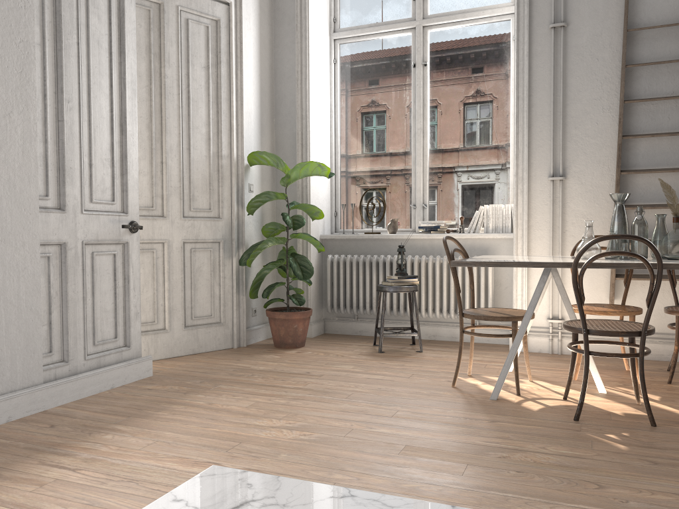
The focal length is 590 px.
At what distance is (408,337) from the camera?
5301 mm

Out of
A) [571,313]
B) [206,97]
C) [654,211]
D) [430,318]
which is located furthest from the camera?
[430,318]

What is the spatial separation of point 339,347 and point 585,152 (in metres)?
2.46

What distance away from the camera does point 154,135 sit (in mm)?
4357

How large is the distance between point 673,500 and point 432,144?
12.8 ft

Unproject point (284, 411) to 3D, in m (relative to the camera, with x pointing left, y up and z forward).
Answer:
(0.29, -0.80, 3.09)

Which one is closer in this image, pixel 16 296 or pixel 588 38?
pixel 16 296

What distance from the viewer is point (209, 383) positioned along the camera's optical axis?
3688mm

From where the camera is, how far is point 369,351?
4.70 metres

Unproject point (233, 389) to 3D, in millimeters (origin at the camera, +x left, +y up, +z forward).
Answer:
(641, -782, 3542)

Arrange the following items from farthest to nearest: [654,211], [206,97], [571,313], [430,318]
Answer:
[430,318], [206,97], [654,211], [571,313]

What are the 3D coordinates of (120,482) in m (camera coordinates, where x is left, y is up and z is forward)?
(0.82, -0.83, 2.19)

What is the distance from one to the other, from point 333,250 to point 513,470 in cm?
349

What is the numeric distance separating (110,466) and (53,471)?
209 millimetres

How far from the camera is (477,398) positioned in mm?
3307

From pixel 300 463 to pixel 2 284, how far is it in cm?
176

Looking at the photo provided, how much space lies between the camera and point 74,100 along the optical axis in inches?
132

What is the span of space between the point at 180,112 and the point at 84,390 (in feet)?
7.19

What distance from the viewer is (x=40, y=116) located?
3.16m

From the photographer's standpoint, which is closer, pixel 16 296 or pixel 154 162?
pixel 16 296

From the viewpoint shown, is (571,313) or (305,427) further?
(571,313)

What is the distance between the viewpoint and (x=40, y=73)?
3161 mm

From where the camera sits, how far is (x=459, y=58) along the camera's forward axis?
5.29 meters
